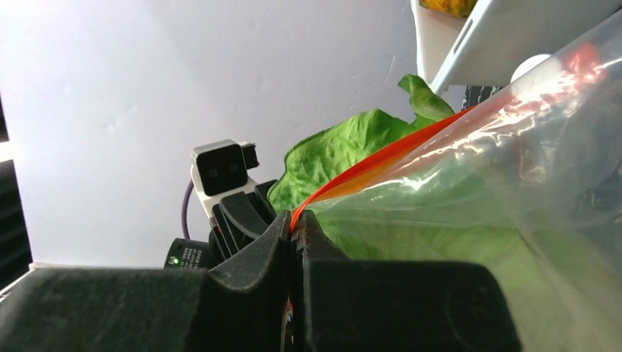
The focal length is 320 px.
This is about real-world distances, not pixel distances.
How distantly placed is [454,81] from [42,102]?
799mm

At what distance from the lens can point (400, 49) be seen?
0.61 metres

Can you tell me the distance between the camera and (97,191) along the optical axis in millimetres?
730

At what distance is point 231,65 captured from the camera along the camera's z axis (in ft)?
2.08

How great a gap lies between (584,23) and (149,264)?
0.90 m

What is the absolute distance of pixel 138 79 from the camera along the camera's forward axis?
64.8 centimetres

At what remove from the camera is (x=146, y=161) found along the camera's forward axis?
0.70m

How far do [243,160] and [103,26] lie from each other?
1.814 ft

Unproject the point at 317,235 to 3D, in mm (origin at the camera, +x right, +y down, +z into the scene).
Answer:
(2, 20, 112)

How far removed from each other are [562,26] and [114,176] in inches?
32.24

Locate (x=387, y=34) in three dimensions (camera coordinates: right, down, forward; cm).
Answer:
(14.6, -27.7, 60.6)

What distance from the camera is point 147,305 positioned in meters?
0.03

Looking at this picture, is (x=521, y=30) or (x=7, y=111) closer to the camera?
(x=521, y=30)

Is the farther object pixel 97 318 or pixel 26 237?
pixel 26 237

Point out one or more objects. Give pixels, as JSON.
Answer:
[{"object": "zipper", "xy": [381, 158]}]

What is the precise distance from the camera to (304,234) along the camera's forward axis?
112 millimetres

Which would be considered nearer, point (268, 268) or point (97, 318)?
point (97, 318)

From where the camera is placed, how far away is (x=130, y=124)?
0.68 metres
